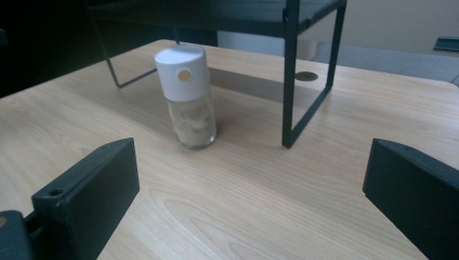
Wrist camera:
> How much is the width of the white cap near column 187, row 96? (in meters) Just the number.
0.068
